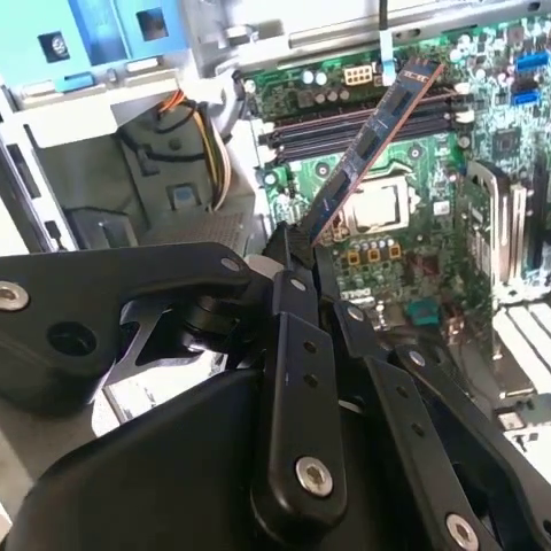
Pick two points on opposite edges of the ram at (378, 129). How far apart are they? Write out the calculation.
Real size: about 6.9 cm
Edges: (306, 232), (428, 59)
Size in pixels = sqrt((428 - 306)^2 + (232 - 59)^2) = 212 px
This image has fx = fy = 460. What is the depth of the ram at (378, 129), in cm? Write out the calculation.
Depth = focal length * real size / size in pixels = 460 * 6.9 / 212 = 15.0 cm
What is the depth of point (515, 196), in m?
0.37
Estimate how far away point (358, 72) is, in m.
0.32
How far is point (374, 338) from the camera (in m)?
0.12
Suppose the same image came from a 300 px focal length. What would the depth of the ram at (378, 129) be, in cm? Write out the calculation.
Depth = focal length * real size / size in pixels = 300 * 6.9 / 212 = 9.8 cm
